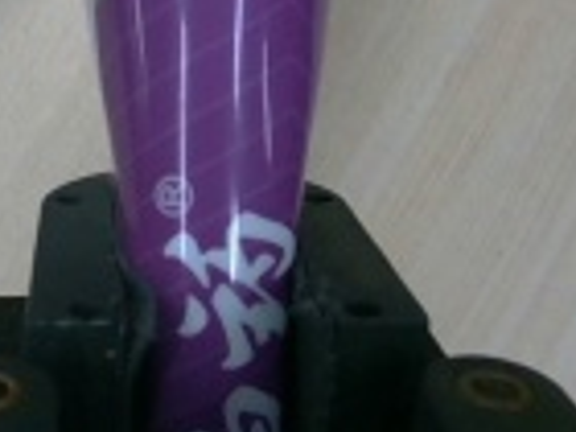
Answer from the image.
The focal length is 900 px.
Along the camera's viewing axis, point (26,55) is 6.5 inches out.
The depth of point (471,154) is 7.1 inches.
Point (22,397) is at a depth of 2.6 inches.
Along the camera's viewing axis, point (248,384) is 3.3 inches out.
